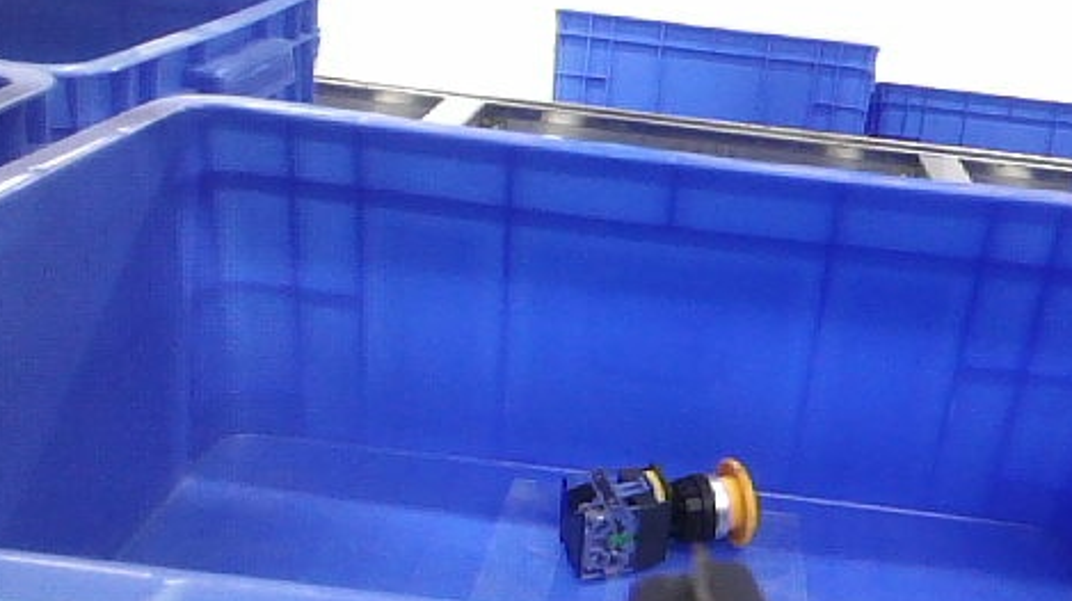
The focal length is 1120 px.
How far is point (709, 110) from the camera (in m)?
1.502
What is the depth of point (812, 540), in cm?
50.4
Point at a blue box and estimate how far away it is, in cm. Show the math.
Pixel: (645, 65)
Edge pixels: (556, 55), (869, 91)
Size in the image = sqrt((869 - 556)**2 + (91 - 55)**2) = 315 px
True size ~ 41.8 cm
Distance = focal length * true size / size in the image = 1120 * 41.8 / 315 = 148.6 cm
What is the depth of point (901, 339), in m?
0.495
